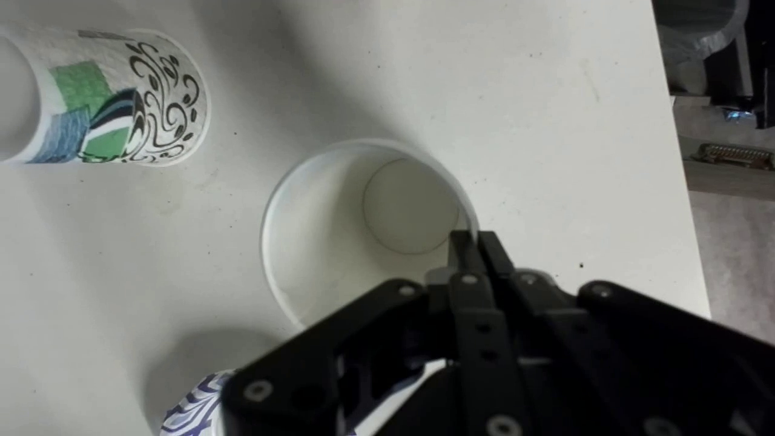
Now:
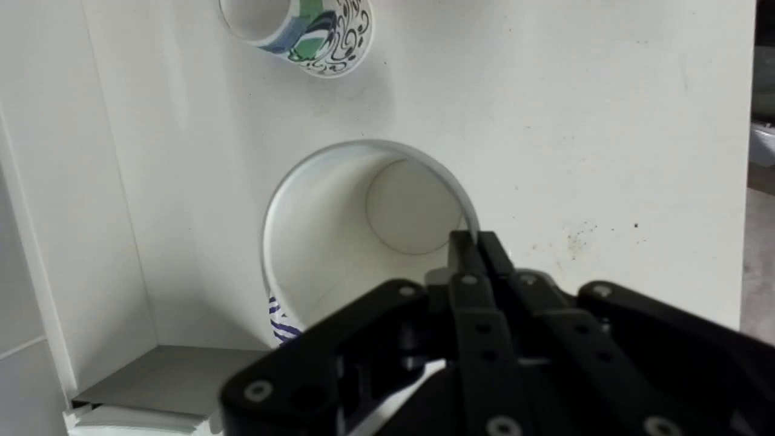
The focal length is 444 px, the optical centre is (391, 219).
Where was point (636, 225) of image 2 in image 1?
[581, 265]
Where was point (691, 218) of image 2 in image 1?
[638, 245]
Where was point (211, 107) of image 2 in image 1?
[19, 230]
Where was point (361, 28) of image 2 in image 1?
[188, 98]
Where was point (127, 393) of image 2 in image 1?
out of view
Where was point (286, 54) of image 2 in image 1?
[77, 160]
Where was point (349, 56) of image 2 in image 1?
[182, 136]
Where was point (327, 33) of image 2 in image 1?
[131, 119]
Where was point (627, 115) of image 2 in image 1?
[539, 143]
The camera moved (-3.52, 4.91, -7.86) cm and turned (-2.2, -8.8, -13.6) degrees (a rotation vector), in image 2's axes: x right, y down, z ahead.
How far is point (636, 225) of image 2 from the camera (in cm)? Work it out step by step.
Match in image 1: (581, 265)
Lens distortion: small
Without the rotation = (581, 265) rotated by (2.2, 8.8, 13.6) degrees = (650, 306)
Disparity in y = 306 − 225 = 81 px
Pixels from centre = 306 − 219 = 87 px
Depth = (focal length × move down − pixels from centre × move ahead) ÷ disparity = (444 × 4.91 − 87 × (-7.86)) ÷ 81 = (2180.04 − (-683.82)) ÷ 81 = 2863.86 ÷ 81 = 35.4 cm
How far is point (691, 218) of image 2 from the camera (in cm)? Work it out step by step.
Match in image 1: (638, 245)
Lens distortion: small
Without the rotation = (638, 245) rotated by (2.2, 8.8, 13.6) degrees = (722, 302)
Disparity in y = 302 − 218 = 84 px
Pixels from centre = 302 − 219 = 83 px
Depth = (focal length × move down − pixels from centre × move ahead) ÷ disparity = (444 × 4.91 − 83 × (-7.86)) ÷ 84 = (2180.04 − (-652.38)) ÷ 84 = 2832.42 ÷ 84 = 33.7 cm
